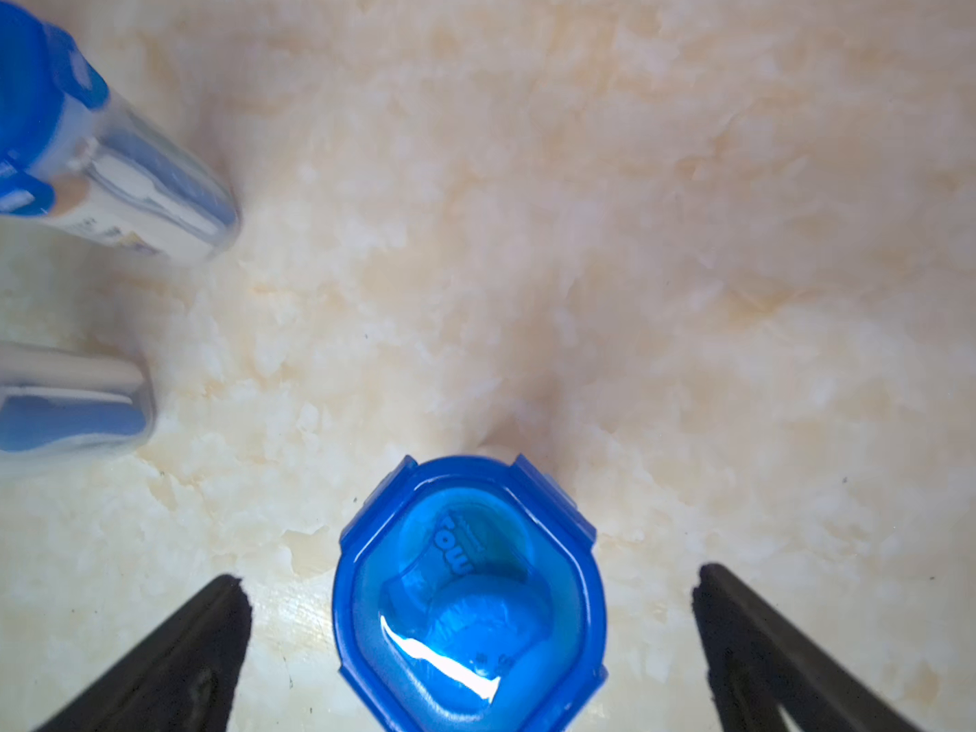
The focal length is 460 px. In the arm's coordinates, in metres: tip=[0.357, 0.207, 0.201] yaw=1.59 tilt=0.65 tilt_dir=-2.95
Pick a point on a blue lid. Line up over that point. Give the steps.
Blue lid: pixel (466, 595)
Going straight down, the gripper lands at: (494, 538)
Error right in the picture ≈ -0.008 m
Error up in the picture ≈ -0.016 m
Picture right, in the arm's axes = (cos(yaw), sin(yaw)) = (cos(1.59), sin(1.59)) = (-0.019, 1.000)
Picture up, in the arm's axes = (-sin(yaw), cos(yaw)) = (-1.000, -0.019)
Move = error right * picture right + error up * picture up = -0.008 * (-0.019, 1.000) + (-0.016) * (-1.000, -0.019) = (0.016, -0.008) m
Goal = tip + move = (0.357, 0.207) + (0.016, -0.008) = (0.373, 0.199) m
Distance to move = sqrt(0.016^2 + (-0.008)^2) = 0.018 m
Already lined up (within 0.02 m)? 0.018 < 0.02, so yes
